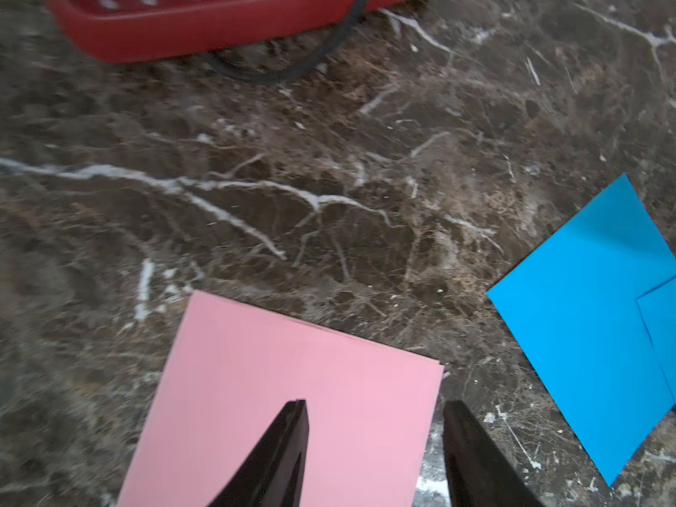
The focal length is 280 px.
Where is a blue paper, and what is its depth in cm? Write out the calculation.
Pixel: (564, 300)
Endpoints: (555, 232), (667, 411)
Size in the image = sqrt((667 - 555)^2 + (411 - 232)^2) = 211 px
Real size: about 18.9 cm
Distance from the camera = focal length * real size / size in the image = 280 * 18.9 / 211 = 25.1 cm
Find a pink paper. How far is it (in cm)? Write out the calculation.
Pixel: (252, 360)
Endpoints: (155, 397), (418, 474)
Size in the image = sqrt((418 - 155)^2 + (474 - 397)^2) = 274 px
Real size: about 19.5 cm
Distance from the camera = focal length * real size / size in the image = 280 * 19.5 / 274 = 19.9 cm
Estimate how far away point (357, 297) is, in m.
0.221
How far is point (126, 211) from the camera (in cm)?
19.6
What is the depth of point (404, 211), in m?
0.234
